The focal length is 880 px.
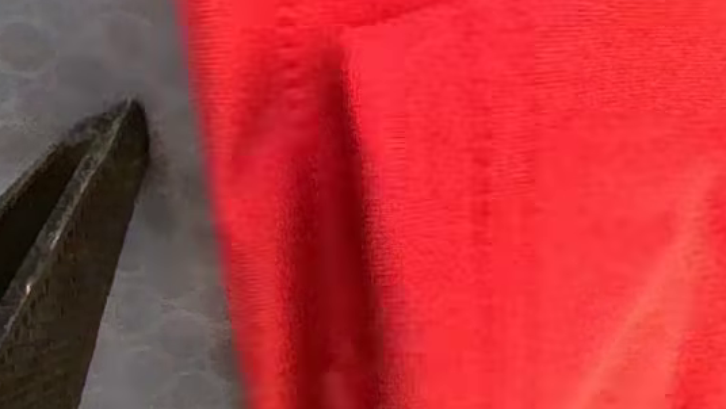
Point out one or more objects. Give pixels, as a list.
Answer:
- garment (595, 221)

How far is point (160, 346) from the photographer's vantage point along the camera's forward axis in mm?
129

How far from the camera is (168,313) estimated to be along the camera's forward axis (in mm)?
128

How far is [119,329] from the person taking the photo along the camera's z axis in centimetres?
12.7

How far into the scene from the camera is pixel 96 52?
0.367ft

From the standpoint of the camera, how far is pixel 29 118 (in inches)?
4.44

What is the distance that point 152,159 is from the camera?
0.119m
